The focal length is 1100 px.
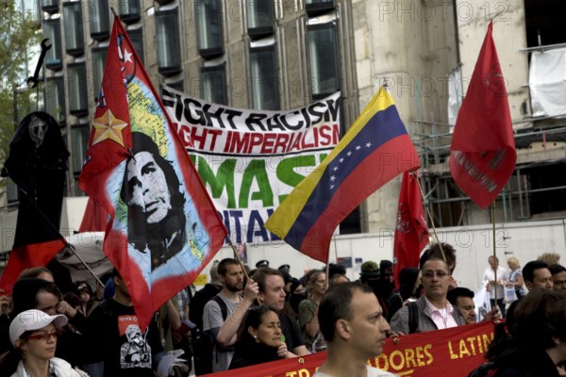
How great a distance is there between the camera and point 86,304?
45.9 ft

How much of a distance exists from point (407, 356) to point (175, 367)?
174cm

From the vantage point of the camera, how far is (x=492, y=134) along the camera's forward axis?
33.0 feet

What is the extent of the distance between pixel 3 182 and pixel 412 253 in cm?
1949

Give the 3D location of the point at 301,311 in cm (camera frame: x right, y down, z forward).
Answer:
(17, 114, 1027)

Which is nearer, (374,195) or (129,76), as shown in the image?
(129,76)

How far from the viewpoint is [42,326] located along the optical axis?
629cm

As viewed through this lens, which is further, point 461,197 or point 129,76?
point 461,197

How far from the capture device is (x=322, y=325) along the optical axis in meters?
4.96

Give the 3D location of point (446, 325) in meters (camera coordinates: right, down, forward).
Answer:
(1.29, 1.08, 8.70)

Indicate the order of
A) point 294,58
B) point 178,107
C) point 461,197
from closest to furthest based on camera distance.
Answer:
point 178,107 → point 461,197 → point 294,58

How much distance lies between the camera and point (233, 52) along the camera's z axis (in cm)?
3862

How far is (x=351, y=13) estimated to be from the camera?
33.6m

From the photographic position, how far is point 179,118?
11797 millimetres

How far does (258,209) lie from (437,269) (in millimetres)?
3897

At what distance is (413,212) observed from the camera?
515 inches

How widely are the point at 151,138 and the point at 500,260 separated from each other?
14.5 metres

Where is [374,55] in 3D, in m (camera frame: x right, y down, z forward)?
(2.71, -3.97, 32.84)

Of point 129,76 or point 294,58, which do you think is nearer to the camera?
point 129,76

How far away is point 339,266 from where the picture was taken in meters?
13.4

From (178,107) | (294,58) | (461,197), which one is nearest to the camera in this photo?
(178,107)

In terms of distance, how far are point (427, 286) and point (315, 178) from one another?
2647 millimetres

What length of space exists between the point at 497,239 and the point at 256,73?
1641 cm
